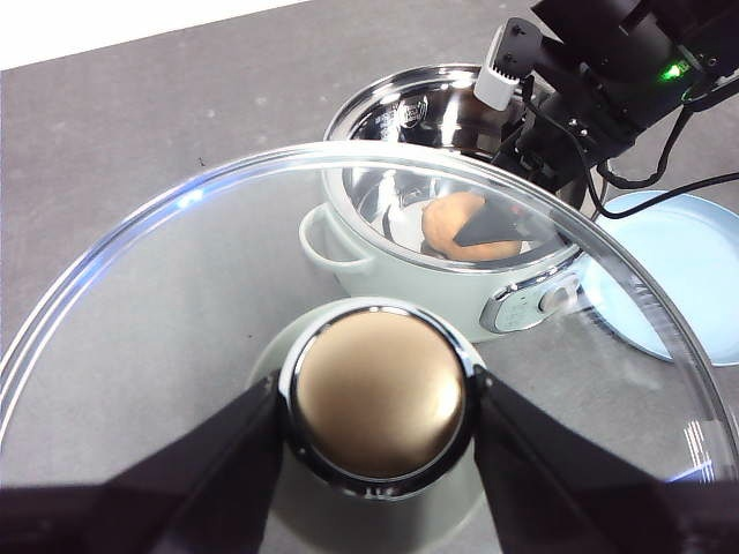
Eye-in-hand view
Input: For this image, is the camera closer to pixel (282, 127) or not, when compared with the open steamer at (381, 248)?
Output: No
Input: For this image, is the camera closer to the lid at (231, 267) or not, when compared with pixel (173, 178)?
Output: Yes
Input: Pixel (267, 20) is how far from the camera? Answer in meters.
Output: 0.786
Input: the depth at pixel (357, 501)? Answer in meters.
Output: 0.116
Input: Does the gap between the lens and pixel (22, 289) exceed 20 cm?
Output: Yes
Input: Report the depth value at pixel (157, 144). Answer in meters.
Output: 0.645
